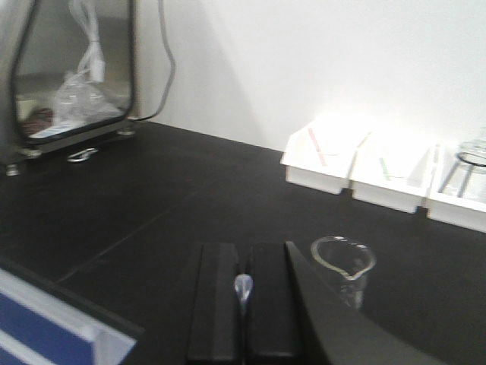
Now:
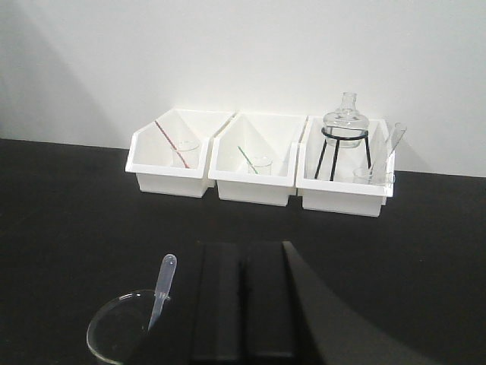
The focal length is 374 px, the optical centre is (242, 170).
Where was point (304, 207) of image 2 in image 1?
[429, 217]
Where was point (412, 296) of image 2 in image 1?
out of view
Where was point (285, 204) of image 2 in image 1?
[412, 211]
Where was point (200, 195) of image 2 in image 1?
[337, 193]
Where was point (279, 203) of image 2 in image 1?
[407, 210]
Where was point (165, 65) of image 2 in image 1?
[317, 83]
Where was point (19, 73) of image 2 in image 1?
[195, 76]
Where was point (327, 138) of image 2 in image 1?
[460, 162]
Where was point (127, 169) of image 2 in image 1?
[282, 162]
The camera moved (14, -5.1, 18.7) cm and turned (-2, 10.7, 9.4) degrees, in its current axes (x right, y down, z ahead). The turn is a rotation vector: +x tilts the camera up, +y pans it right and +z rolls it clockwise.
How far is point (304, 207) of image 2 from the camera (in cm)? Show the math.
In image 1: (429, 217)
Lens distortion: small
With the camera's turn undone = (429, 217) rotated by (2, -10.7, -9.4) degrees = (352, 178)
Parallax in x = 352 - 304 = 48 px
Pixels from centre = 352 - 242 = 110 px
Depth = (focal length · move right - pixels from centre · move ahead) / parallax = (374 · 14 - 110 · 18.7) / 48 = (5236 - 2057) / 48 = 3179 / 48 = 66.2 cm
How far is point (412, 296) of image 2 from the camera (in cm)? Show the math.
In image 1: out of view, so can't triangulate
Depth ≈ 47.1 cm
